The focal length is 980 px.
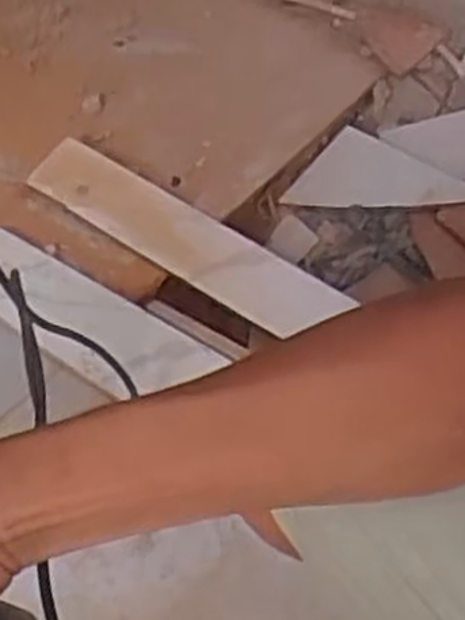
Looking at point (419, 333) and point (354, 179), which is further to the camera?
point (354, 179)

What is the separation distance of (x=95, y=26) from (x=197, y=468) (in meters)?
0.780

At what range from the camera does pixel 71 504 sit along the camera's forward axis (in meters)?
0.405

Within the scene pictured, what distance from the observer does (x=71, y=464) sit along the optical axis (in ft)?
1.326

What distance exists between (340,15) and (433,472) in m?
0.765

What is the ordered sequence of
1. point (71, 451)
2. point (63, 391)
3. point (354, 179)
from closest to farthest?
point (71, 451) < point (63, 391) < point (354, 179)

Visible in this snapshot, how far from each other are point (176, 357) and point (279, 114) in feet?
1.004

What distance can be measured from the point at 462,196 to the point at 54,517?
2.157ft

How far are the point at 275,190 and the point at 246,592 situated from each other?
41.9 cm

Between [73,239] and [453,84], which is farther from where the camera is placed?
[453,84]

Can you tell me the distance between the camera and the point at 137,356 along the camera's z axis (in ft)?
2.742

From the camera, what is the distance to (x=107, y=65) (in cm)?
105.1

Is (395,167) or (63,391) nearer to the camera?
(63,391)

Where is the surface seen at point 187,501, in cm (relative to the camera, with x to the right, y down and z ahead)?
(-2.0, 8.3, 42.5)

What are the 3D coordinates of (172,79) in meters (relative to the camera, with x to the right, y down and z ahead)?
(-0.063, -0.242, 1.030)

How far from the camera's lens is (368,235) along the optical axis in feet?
3.131

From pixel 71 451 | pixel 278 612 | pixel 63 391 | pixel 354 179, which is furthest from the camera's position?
pixel 354 179

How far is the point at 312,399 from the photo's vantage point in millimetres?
432

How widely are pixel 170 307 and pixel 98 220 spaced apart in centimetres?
10.9

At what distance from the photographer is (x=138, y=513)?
419mm

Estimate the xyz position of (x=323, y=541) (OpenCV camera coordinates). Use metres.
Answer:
(0.045, 0.116, 0.491)

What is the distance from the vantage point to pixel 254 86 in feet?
3.360

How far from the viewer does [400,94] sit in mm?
1038
